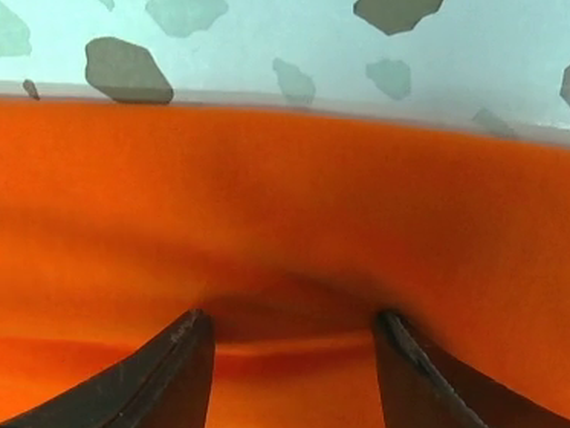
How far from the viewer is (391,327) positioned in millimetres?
130

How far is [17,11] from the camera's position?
135 millimetres

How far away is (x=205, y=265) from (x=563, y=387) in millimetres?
91

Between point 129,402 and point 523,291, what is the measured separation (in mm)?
89

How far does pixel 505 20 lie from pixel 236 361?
0.323 feet

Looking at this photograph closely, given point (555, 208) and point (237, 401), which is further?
point (237, 401)

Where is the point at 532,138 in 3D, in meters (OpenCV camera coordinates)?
(0.050, -0.015, 0.122)

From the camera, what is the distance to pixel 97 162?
0.448 feet

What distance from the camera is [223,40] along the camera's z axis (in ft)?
0.419

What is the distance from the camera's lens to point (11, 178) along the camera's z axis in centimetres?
14.0

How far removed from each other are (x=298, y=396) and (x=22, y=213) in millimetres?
81

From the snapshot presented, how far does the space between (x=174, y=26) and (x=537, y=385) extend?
118mm

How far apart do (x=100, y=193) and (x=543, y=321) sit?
0.105 m

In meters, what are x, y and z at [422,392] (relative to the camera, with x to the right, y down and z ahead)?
(0.022, 0.029, 0.096)

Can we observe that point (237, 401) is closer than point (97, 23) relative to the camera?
No

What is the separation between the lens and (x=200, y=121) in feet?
0.435

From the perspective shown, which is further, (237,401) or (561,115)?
(237,401)

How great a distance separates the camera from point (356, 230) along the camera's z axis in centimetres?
13.2

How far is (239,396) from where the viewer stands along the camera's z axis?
153 mm

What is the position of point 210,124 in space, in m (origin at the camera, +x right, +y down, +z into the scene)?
(-0.016, -0.019, 0.132)

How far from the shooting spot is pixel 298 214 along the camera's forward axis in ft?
0.433
